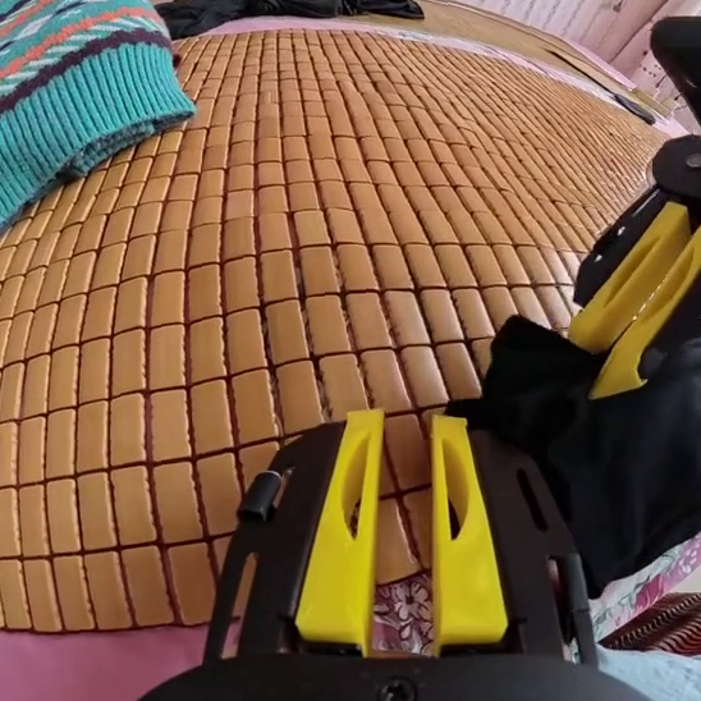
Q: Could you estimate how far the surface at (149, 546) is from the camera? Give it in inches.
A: Approximately 5.4 inches
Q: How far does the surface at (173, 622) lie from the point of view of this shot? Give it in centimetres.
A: Approximately 12.1 centimetres
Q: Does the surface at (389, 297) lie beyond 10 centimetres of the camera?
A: Yep
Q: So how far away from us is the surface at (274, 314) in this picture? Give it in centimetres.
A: Approximately 19.8 centimetres
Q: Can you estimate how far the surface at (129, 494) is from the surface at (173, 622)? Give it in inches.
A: Approximately 2.4 inches
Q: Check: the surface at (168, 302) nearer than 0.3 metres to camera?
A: Yep
